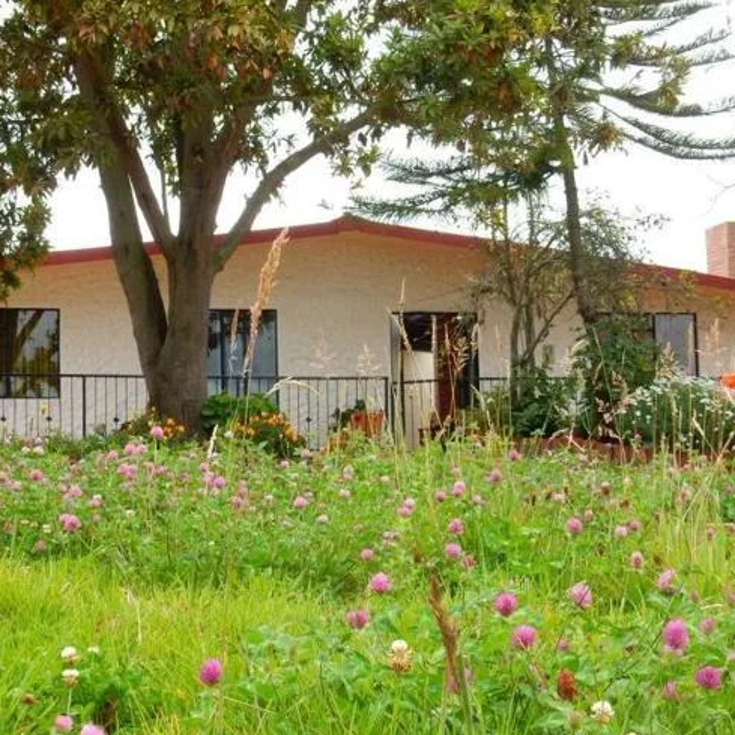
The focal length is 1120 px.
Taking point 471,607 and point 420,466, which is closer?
point 471,607

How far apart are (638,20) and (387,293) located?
26.1 ft

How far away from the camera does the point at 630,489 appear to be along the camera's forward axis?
19.3 ft

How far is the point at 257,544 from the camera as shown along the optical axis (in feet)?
15.3

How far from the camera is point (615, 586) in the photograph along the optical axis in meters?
4.06

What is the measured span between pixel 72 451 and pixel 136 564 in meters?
9.22

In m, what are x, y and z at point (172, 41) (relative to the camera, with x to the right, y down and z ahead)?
(-2.04, -3.40, 11.73)

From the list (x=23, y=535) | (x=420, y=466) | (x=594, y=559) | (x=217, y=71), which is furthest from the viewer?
(x=217, y=71)

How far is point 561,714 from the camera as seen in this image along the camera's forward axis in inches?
73.3

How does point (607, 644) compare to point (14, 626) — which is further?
point (14, 626)

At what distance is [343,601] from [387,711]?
1752 millimetres

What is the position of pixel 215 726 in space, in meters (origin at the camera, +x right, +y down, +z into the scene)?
(-0.31, 0.73, 2.24)

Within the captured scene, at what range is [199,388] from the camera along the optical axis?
1493cm

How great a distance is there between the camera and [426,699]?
6.86 feet

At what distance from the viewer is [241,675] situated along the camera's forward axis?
2.59 meters

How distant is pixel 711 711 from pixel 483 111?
12031 mm

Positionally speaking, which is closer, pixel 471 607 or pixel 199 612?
pixel 471 607

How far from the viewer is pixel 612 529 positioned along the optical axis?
4.67 m

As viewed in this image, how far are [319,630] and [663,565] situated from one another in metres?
1.33

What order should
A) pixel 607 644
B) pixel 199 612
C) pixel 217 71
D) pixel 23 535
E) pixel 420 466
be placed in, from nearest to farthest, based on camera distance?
pixel 607 644, pixel 199 612, pixel 23 535, pixel 420 466, pixel 217 71

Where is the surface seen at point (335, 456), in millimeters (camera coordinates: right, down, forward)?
(-198, 557, 7027)

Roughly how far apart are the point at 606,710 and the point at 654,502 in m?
3.77

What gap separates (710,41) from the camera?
2308 centimetres
